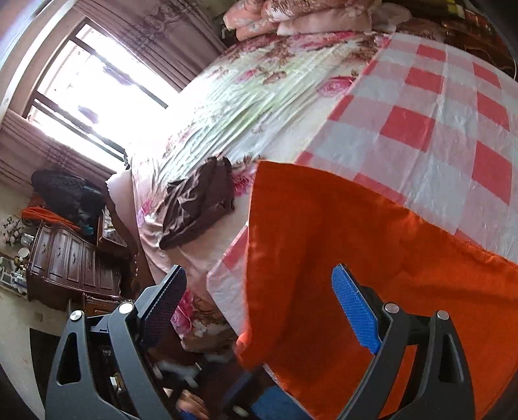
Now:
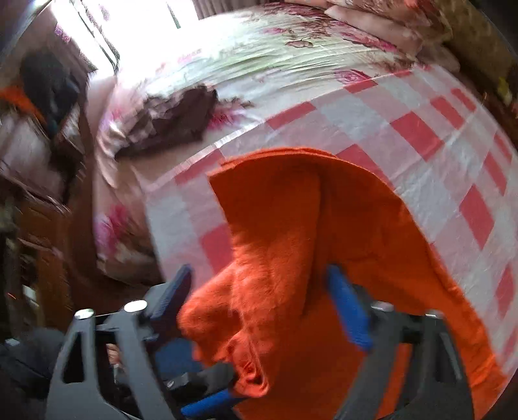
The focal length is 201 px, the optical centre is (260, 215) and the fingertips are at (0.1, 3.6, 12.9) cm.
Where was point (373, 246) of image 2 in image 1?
[399, 259]
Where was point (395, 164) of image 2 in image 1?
[399, 174]
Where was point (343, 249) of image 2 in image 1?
[375, 271]
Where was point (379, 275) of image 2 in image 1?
[411, 282]
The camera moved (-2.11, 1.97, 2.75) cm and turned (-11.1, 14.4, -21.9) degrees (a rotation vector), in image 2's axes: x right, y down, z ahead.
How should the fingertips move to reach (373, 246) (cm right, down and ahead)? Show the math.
Match in image 1: (399, 259)
Lens distortion: too large to triangulate
Depth ≈ 11.9 cm
Right of the camera ≈ 7.7 cm
Down from the camera ≈ 2.1 cm
Offset = (right, down, depth) - fingertips = (7.7, 2.1, 11.9) - (0.1, 3.6, 12.9) = (7.6, -1.5, -1.0) cm
Between the fingers? no
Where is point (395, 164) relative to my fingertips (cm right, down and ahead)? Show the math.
Match in image 1: (399, 174)
Lens distortion: large, but it mostly cancels out here
With the camera's turn undone = (399, 174) rotated by (11.1, -14.4, 21.9) degrees = (349, 182)
Parallax in x = 349 - 395 = -46 px
Pixels from centre = 349 - 260 = 89 px
Depth = (focal length * move right - pixels from centre * move ahead) / parallax = (201 * (-2.11) - 89 * 2.75) / (-46) = (-424.11 - 244.75) / (-46) = -668.86 / (-46) = 14.5 cm
Right of the camera ≈ 12.1 cm
Down from the camera ≈ -4.5 cm
Offset = (right, down, depth) - fingertips = (12.1, -4.5, 14.5) - (0.1, 3.6, 12.9) = (12.0, -8.1, 1.6) cm
Between the fingers? no
